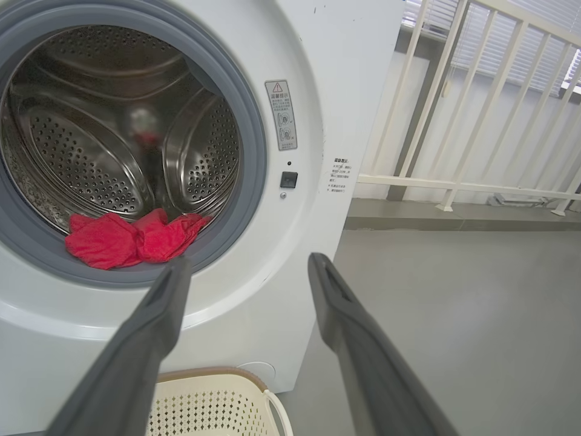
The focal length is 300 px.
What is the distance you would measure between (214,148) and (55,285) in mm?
394

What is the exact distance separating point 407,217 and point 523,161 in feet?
2.687

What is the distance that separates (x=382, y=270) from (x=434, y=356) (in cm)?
36.0

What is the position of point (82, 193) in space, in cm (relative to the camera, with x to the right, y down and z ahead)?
(-43.3, -5.1, 56.8)

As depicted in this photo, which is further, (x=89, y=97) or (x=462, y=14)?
(x=462, y=14)

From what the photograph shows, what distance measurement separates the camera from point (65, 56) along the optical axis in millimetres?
442

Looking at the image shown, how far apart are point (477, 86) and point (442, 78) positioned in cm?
21.6

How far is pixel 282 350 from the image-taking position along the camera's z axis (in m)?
0.513

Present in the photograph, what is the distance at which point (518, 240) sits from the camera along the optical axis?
5.134 ft

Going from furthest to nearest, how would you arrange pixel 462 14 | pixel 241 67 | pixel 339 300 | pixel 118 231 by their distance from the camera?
1. pixel 462 14
2. pixel 118 231
3. pixel 241 67
4. pixel 339 300

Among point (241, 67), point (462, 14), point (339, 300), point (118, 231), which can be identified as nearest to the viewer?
point (339, 300)

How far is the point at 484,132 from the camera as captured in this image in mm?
1539

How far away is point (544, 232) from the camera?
1.746 meters

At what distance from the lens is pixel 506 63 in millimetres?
1307

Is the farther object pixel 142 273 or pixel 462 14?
pixel 462 14

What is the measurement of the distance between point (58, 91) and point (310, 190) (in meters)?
0.485

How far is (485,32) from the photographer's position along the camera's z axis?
1228 millimetres

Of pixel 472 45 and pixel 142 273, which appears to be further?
pixel 472 45

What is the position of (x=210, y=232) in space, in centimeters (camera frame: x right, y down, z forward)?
(-11.0, 2.1, 39.9)

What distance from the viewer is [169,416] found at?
452 mm

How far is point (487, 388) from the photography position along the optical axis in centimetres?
70.8

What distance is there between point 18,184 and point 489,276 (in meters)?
1.401

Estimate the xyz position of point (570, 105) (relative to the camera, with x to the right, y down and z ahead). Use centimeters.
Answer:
(142.3, -57.2, 156.6)
